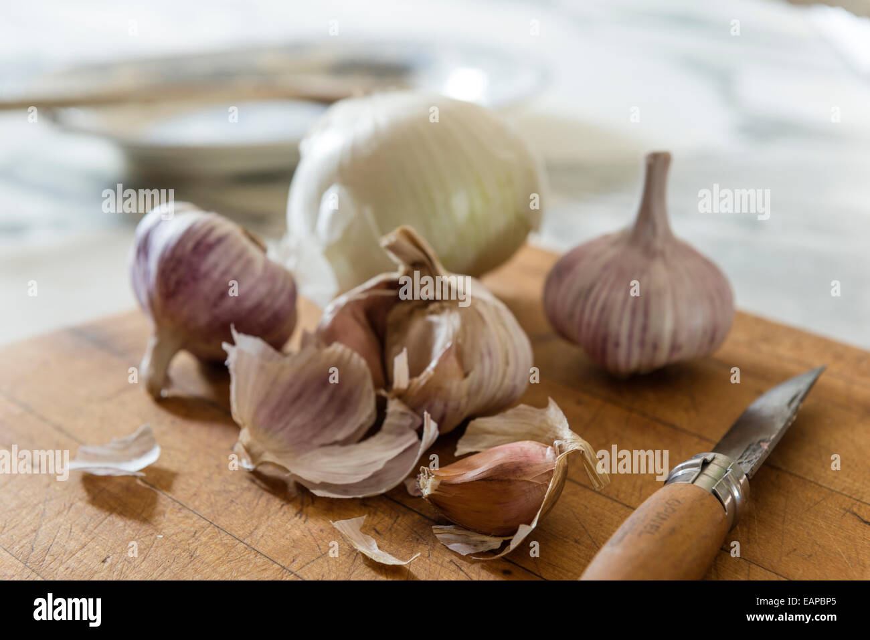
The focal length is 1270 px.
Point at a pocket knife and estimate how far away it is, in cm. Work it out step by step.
Pixel: (701, 497)
Edges: (622, 578), (824, 368)
Span in pixels = √((824 - 622)² + (578 - 368)²) = 291 px
Physical span ≈ 7.3 cm
Depth = focal length · physical span / span in pixels = 1270 · 7.3 / 291 = 31.9 cm
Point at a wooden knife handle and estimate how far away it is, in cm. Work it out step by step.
Pixel: (664, 538)
Edges: (580, 578), (723, 509)
Span in pixels = √((723 - 580)² + (578 - 509)²) = 159 px
Physical span ≈ 3.8 cm
Depth = focal length · physical span / span in pixels = 1270 · 3.8 / 159 = 30.4 cm
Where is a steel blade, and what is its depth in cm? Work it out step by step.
Pixel: (765, 422)
Edges: (731, 459), (821, 366)
Span in pixels = √((821 - 731)² + (459 - 366)²) = 129 px
Physical span ≈ 3.8 cm
Depth = focal length · physical span / span in pixels = 1270 · 3.8 / 129 = 37.4 cm
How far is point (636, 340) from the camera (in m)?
0.400
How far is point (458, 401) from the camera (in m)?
0.371
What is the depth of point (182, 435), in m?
0.390
